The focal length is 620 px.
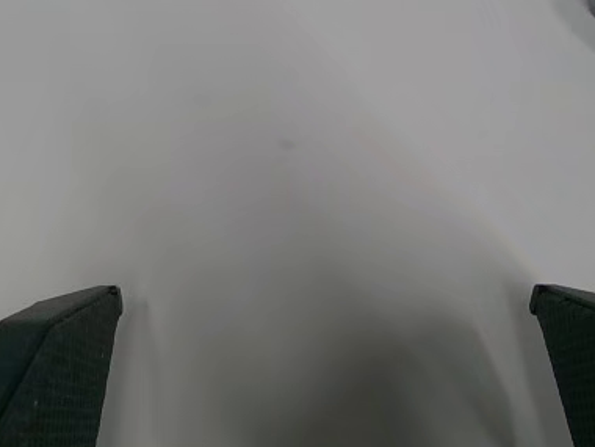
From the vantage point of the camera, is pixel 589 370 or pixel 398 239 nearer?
pixel 589 370

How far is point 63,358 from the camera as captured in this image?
0.074 metres

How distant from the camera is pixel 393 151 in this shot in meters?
0.128

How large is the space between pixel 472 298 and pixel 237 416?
0.046m

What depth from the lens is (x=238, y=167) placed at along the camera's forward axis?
0.125 m

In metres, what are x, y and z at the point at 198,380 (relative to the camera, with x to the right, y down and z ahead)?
(-0.017, 0.026, 0.101)

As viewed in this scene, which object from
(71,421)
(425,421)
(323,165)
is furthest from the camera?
(323,165)

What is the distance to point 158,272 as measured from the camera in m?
0.112

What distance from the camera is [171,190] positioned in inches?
4.79

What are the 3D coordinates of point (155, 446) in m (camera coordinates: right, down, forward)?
(-0.022, 0.035, 0.095)

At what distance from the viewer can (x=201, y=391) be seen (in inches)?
3.94

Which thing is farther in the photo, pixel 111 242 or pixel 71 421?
pixel 111 242

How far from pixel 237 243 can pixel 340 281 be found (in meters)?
0.021

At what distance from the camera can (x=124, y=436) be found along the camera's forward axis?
9.6 cm

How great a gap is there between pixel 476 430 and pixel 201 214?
0.062m

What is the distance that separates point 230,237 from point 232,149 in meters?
0.021

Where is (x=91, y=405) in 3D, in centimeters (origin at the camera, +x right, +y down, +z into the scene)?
(-2.8, 2.4, 8.1)

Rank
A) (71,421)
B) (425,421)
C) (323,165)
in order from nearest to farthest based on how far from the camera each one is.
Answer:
1. (71,421)
2. (425,421)
3. (323,165)

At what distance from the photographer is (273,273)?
0.113m

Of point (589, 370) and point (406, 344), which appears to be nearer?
point (589, 370)

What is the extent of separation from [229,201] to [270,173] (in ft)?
0.034

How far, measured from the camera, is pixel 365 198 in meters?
0.122

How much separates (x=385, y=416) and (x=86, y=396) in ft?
0.153
